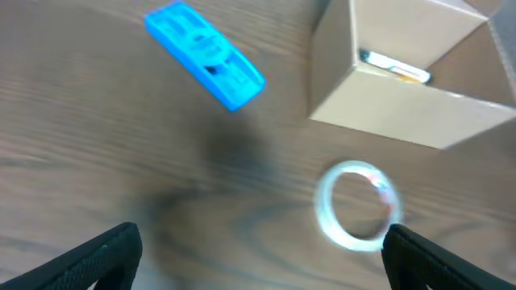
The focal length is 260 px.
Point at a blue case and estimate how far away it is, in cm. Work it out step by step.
Position in the image: (190, 39)
Opposite edges: (188, 69), (222, 34)
Size in pixels = √((222 − 188)² + (69 − 34)²) = 49 px
Actual size ≈ 5.4 cm
Distance from the camera = focal length × actual size ÷ size in pixels = 260 × 5.4 ÷ 49 = 28.7 cm
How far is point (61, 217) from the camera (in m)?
0.21
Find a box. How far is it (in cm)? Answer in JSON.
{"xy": [436, 35], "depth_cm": 33.8}
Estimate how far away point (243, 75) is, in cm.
29.8
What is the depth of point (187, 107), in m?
0.28
